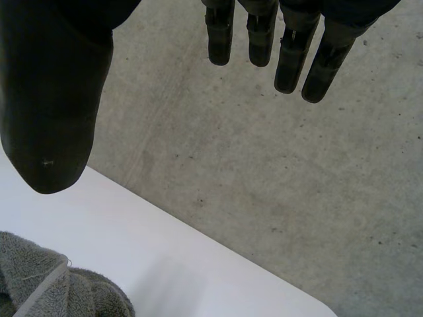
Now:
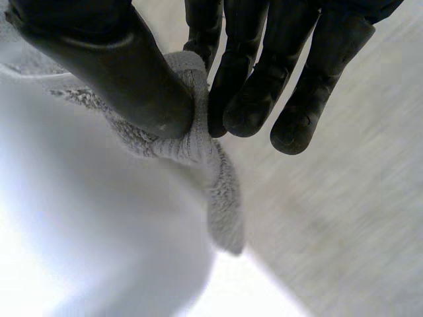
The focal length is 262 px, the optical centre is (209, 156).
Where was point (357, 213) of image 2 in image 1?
[302, 192]
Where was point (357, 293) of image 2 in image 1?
[319, 252]
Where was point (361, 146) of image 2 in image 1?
[291, 140]
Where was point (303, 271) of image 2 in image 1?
[276, 250]
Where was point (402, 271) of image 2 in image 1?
[343, 224]
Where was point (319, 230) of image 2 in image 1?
[279, 214]
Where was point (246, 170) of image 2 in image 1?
[209, 183]
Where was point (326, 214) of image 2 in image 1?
[280, 199]
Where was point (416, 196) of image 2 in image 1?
[336, 167]
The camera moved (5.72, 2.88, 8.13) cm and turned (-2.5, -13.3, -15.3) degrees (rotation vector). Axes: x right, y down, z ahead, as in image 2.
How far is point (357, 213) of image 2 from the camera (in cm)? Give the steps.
Match in image 1: (302, 192)
Lens distortion: small
Corrected for the turn = (302, 192) rotated by (2.5, 13.3, 15.3) degrees = (363, 218)
Shift in x = 363 - 357 = 6 px, too small to triangulate
Depth by eye ~ 50.1 cm
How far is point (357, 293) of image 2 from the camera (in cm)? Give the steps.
Match in image 1: (319, 252)
Lens distortion: small
Corrected for the turn = (319, 252) rotated by (2.5, 13.3, 15.3) degrees = (363, 287)
Shift in x = 363 - 357 = 6 px, too small to triangulate
Depth by eye ~ 51.2 cm
